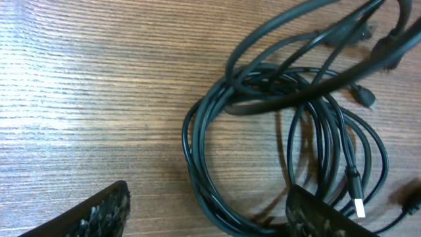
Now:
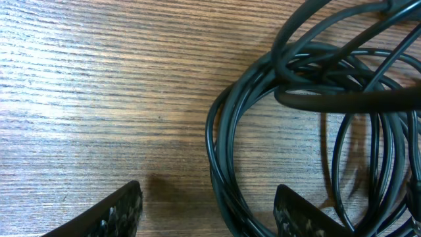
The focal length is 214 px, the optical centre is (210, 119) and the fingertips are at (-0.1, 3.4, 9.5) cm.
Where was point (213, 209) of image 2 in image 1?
[192, 199]
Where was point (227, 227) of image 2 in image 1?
[204, 212]
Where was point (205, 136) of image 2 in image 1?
[182, 139]
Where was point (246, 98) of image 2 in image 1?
[212, 108]
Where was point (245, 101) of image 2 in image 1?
[211, 111]
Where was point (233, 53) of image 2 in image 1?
[203, 74]
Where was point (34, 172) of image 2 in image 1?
[45, 173]
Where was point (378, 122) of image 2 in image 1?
[319, 123]
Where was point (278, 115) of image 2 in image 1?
[241, 120]
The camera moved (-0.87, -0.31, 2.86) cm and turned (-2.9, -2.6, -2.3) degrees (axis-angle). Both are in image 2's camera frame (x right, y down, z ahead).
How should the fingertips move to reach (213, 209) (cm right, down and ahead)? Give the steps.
In image 1: (192, 199)
Lens distortion: small
Corrected for the turn = (192, 199) rotated by (2.9, 2.6, 2.3) degrees = (199, 186)
Parallax in y = 186 − 209 = -23 px
Pixels from centre = 186 − 119 = 67 px
Depth = (focal length × move down − pixels from centre × move ahead) ÷ parallax = (214 × (-0.31) − 67 × 2.86) ÷ (-23) = (-66.34 − 191.62) ÷ (-23) = -257.96 ÷ (-23) = 11.2 cm
Right of the camera = (x − centre x) × depth ÷ focal length = (213 − 210) × 11.2 ÷ 214 = 0.2 cm
Down from the camera = (y − centre y) × depth ÷ focal length = (209 − 119) × 11.2 ÷ 214 = 4.7 cm
From the fingertips = (right, down, depth) − fingertips = (0.2, 4.7, 11.2) − (-0.1, 3.4, 9.5) = (0.3, 1.3, 1.7) cm
Between the fingers? no
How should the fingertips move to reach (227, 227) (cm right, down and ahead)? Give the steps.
In image 1: (204, 212)
Lens distortion: small
Corrected for the turn = (204, 212) rotated by (2.9, 2.6, 2.3) degrees = (210, 199)
Parallax in y = 199 − 227 = -28 px
Pixels from centre = 199 − 119 = 80 px
Depth = (focal length × move down − pixels from centre × move ahead) ÷ parallax = (214 × (-0.31) − 80 × 2.86) ÷ (-28) = (-66.34 − 228.8) ÷ (-28) = -295.14 ÷ (-28) = 10.5 cm
Right of the camera = (x − centre x) × depth ÷ focal length = (227 − 210) × 10.5 ÷ 214 = 0.8 cm
Down from the camera = (y − centre y) × depth ÷ focal length = (227 − 119) × 10.5 ÷ 214 = 5.3 cm
From the fingertips = (right, down, depth) − fingertips = (0.8, 5.3, 10.5) − (-0.1, 3.4, 9.5) = (0.9, 1.9, 1.0) cm
Between the fingers? no
